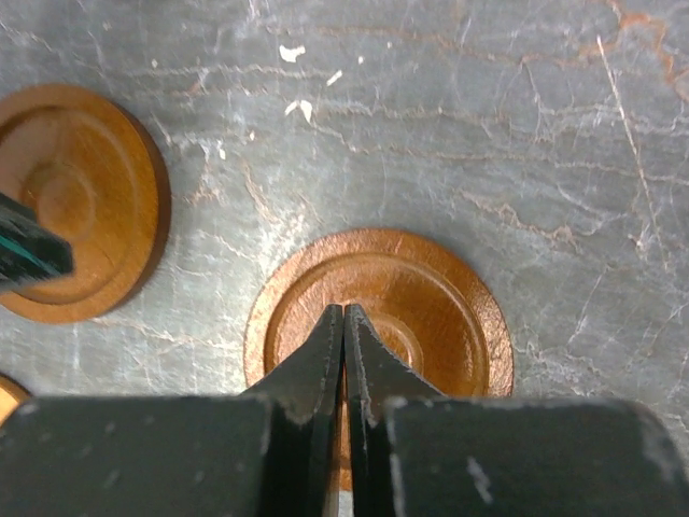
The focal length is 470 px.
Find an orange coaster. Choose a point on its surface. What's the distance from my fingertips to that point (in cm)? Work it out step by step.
Where the fingertips would meet: at (345, 313), depth: about 14.9 cm
Orange coaster: at (57, 150), depth: about 21.2 cm
Forward = object depth - fingertip depth = 21.2 - 14.9 = 6.3 cm
Right of the fingertips: about -13.3 cm
Down from the fingertips: about -6.8 cm
Total distance = sqrt(forward^2 + right^2 + down^2) = sqrt(6.3^2 + (-13.3)^2 + (-6.8)^2) = 16.2 cm
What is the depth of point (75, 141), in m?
0.209
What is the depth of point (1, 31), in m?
0.223
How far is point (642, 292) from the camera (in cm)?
17.7
